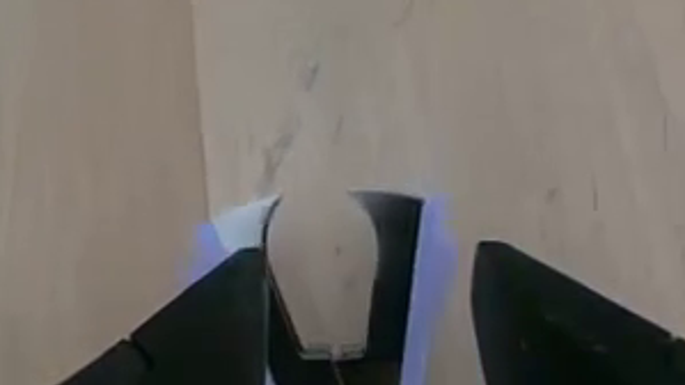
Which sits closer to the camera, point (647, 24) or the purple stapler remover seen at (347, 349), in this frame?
The purple stapler remover seen at (347, 349)
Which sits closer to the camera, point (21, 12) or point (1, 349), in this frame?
Point (1, 349)
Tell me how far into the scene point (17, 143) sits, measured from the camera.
0.157 m
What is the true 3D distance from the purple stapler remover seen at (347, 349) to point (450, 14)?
0.076 m
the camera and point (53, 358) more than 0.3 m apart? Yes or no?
No
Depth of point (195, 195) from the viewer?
0.151 m
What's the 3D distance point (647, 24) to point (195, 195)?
0.100 m
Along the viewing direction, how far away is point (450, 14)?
0.160 m
